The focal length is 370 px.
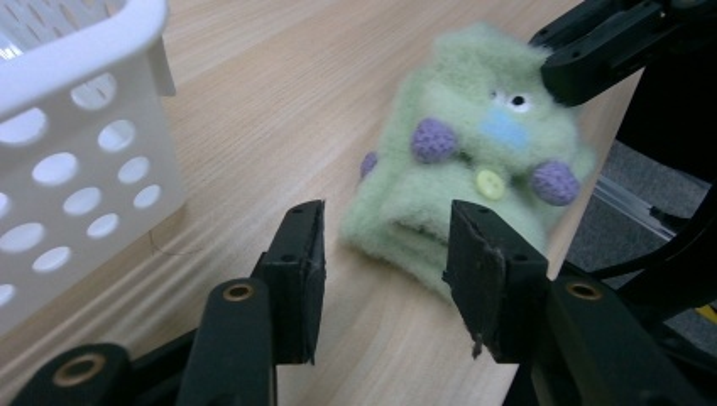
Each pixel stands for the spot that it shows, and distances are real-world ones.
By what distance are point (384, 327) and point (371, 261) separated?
26mm

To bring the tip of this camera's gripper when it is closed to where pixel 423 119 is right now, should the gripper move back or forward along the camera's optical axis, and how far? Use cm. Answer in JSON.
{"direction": "forward", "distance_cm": 2.2}

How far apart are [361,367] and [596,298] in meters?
0.085

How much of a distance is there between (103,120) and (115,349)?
55 millimetres

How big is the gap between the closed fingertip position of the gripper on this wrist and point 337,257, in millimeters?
39

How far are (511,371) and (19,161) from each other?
0.157 meters

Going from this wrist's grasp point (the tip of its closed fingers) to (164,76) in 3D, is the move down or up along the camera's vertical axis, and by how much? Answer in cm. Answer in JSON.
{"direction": "up", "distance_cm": 3.9}

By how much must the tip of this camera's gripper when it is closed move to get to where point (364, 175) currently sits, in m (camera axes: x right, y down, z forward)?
(-0.007, -0.019, 0.040)

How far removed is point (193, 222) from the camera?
0.460ft

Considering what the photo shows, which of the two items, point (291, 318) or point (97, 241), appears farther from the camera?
point (97, 241)

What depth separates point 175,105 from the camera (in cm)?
16.7

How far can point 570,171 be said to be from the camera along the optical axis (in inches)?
5.05

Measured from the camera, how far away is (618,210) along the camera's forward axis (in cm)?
122.3

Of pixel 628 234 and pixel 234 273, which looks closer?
pixel 234 273

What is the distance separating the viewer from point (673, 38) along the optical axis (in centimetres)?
13.0

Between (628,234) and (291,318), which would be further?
(628,234)

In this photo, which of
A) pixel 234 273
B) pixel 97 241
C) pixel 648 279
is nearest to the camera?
pixel 97 241

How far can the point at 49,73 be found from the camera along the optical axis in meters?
0.062

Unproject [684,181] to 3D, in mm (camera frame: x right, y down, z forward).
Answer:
(1221, -81, 1366)

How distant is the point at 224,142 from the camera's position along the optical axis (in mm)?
163

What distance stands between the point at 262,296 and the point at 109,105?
0.191 ft

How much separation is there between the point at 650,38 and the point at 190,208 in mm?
182

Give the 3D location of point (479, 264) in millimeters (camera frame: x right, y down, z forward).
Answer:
(26, 13, 78)

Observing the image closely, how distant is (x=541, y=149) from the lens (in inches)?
5.16

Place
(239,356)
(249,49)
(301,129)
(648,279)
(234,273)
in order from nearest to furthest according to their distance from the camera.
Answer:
(239,356) → (234,273) → (301,129) → (249,49) → (648,279)

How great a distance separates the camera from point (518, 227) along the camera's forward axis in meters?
0.116

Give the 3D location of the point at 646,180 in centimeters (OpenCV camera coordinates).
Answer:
(105.2, -8.5, 132.9)
